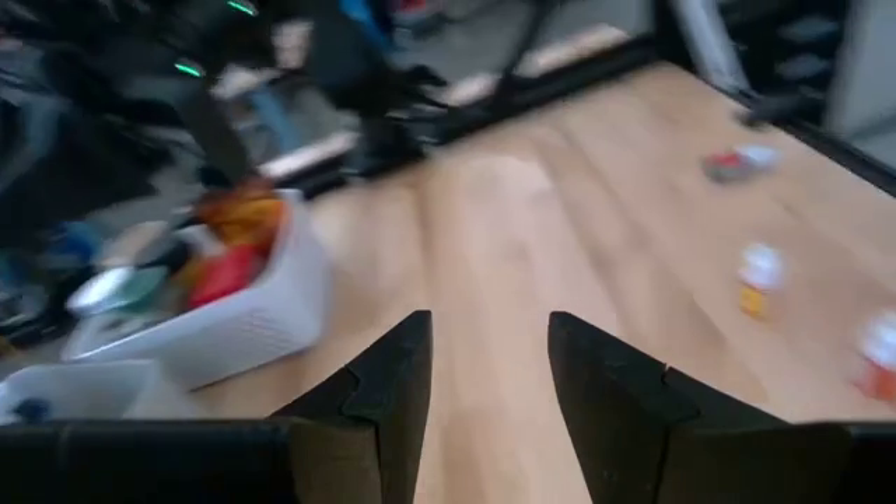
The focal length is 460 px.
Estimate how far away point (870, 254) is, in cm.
28.3
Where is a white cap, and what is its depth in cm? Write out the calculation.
Pixel: (763, 266)
Edges: (761, 244), (761, 287)
Apparent size = 287 - 244 = 43 px
Actual size ~ 2.5 cm
Distance from the camera = focal length * actual size / apparent size = 460 * 2.5 / 43 = 26.7 cm
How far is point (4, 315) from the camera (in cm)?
226.8
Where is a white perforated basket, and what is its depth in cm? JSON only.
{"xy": [259, 324], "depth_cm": 36.3}
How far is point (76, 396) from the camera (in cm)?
39.0
